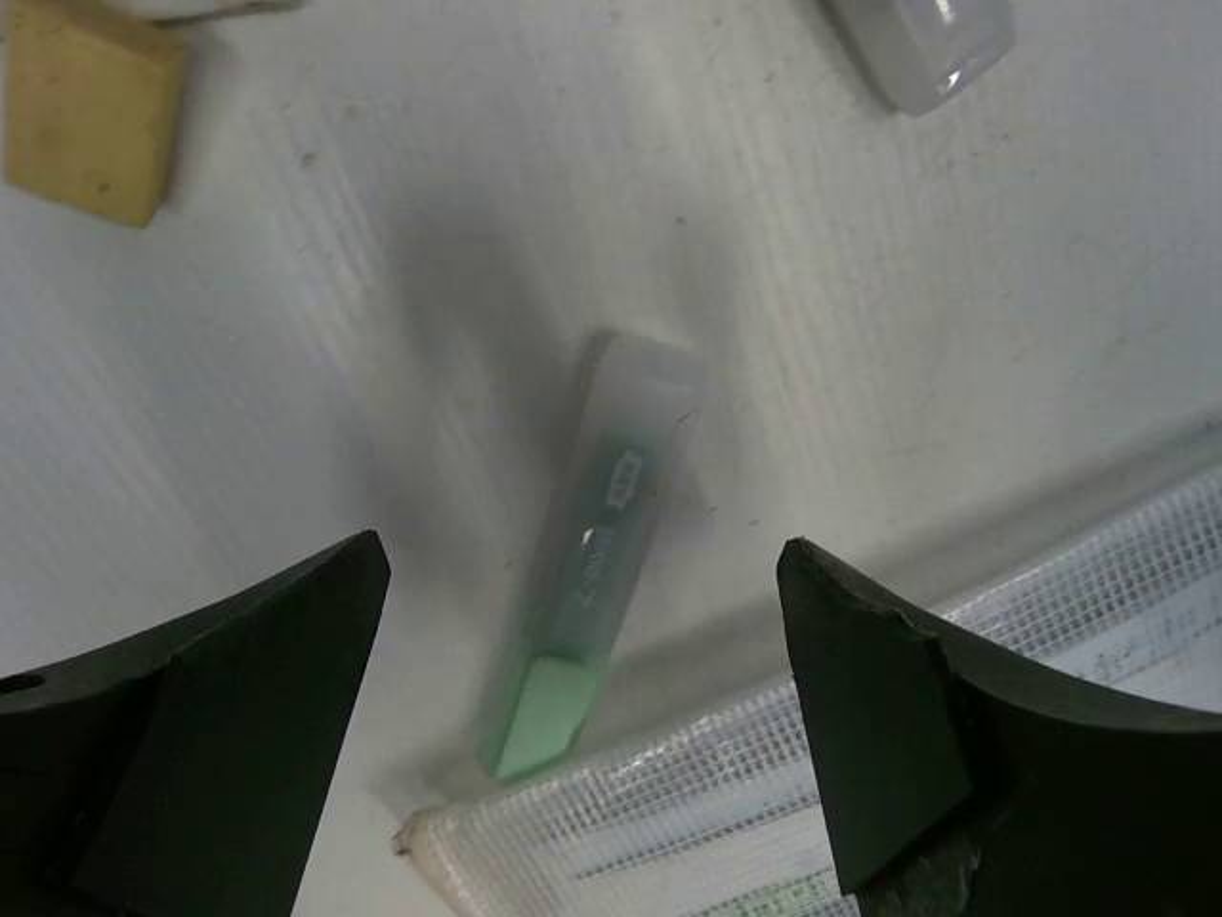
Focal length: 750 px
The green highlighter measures 2 cm across.
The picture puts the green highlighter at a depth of 16 cm.
